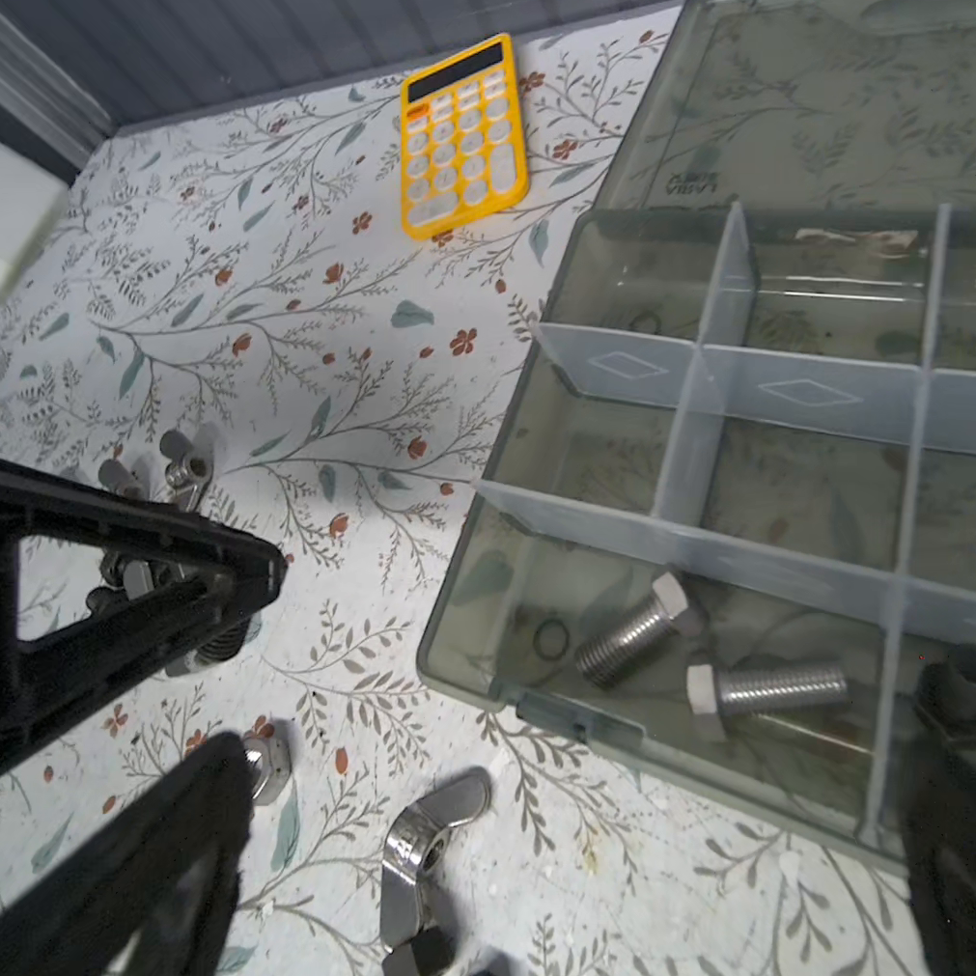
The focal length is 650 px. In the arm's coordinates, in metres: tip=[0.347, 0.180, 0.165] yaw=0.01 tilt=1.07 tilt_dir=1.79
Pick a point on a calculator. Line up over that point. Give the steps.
Calculator: at (463, 125)
Spot straight below the gripper: (716, 804)
Gap right in the image: about -0.119 m
Gap up in the image: about 0.357 m
Image right, in the arm's axes = (cos(yaw), sin(yaw)) = (cos(0.01), sin(0.01)) = (1.000, 0.010)
Image up, in the arm's axes = (-sin(yaw), cos(yaw)) = (-0.010, 1.000)
Move = gap right * image right + gap up * image up = -0.119 * (1.000, 0.010) + 0.357 * (-0.010, 1.000) = (-0.123, 0.356) m
Goal = tip + move = (0.347, 0.180) + (-0.123, 0.356) = (0.224, 0.536) m
Distance to move = sqrt((-0.123)^2 + 0.356^2) = 0.377 m
Lined up before moving (within 0.02 m)? 0.377 >= 0.02, so no
